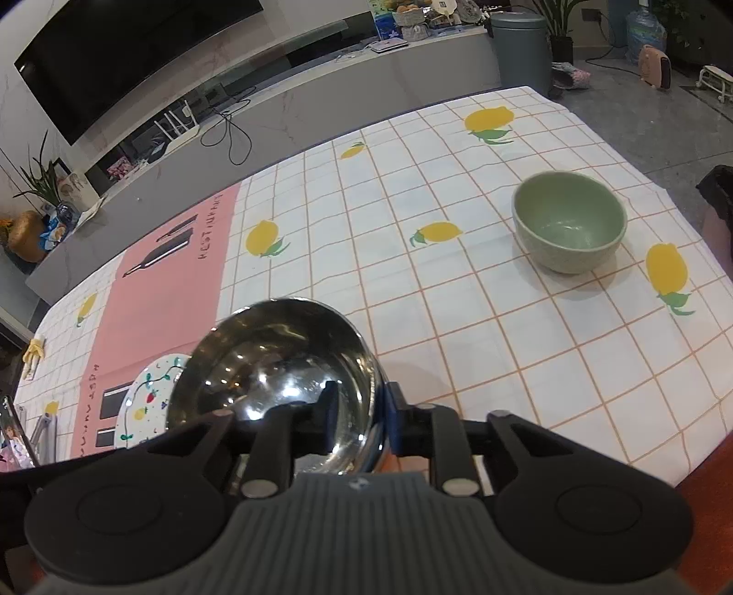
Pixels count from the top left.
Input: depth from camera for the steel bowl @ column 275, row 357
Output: Approximately 18 centimetres
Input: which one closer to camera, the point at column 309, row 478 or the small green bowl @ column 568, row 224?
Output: The point at column 309, row 478
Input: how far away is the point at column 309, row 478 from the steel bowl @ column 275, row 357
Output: Approximately 13 centimetres
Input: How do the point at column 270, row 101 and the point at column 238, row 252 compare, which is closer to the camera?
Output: The point at column 238, row 252
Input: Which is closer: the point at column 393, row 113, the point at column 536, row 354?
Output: The point at column 536, row 354
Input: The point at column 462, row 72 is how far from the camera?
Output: Approximately 118 centimetres
